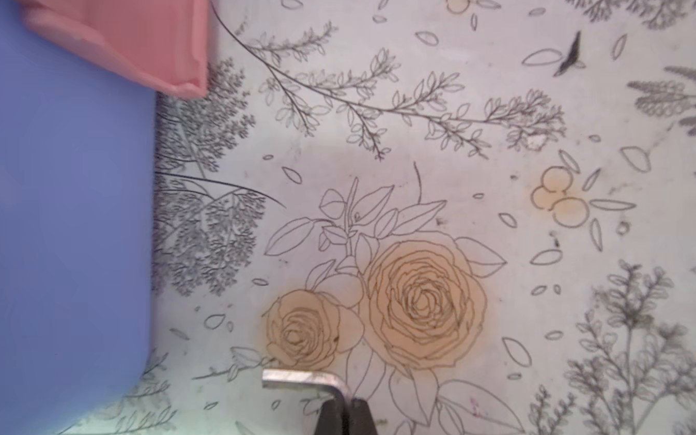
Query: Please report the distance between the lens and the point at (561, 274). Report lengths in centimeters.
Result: Approx. 10.3 cm.
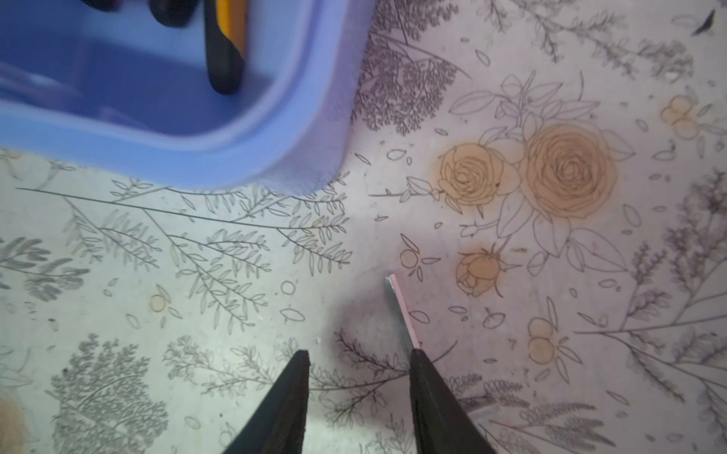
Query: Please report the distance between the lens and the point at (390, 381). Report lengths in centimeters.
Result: Approx. 10.9 cm.
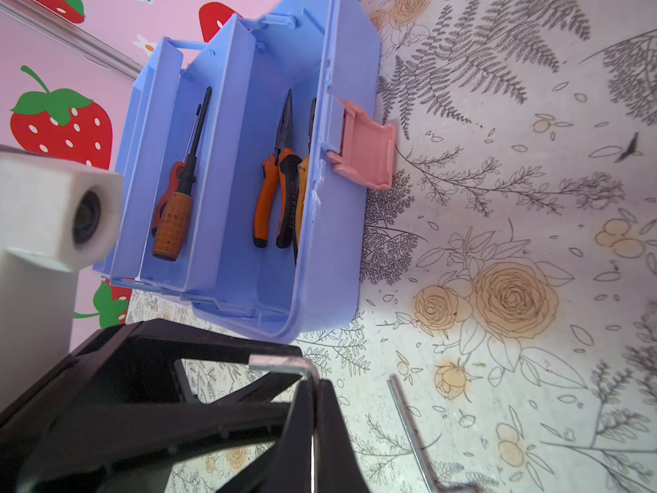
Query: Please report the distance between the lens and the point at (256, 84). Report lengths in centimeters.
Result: Approx. 28.2 cm.
